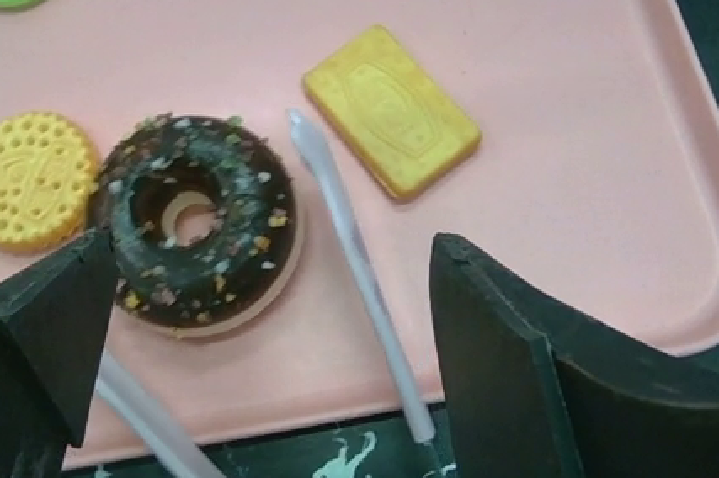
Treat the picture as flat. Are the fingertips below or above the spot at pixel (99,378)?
The fingertips appear above the spot at pixel (99,378) in the picture.

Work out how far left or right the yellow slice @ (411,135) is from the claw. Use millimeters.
Roughly 43 mm right.

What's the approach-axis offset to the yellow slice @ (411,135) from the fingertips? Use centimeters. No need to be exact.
Roughly 8 cm ahead of the tips.

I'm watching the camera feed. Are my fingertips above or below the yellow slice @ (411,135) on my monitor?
In the photo, the fingertips are below the yellow slice @ (411,135).

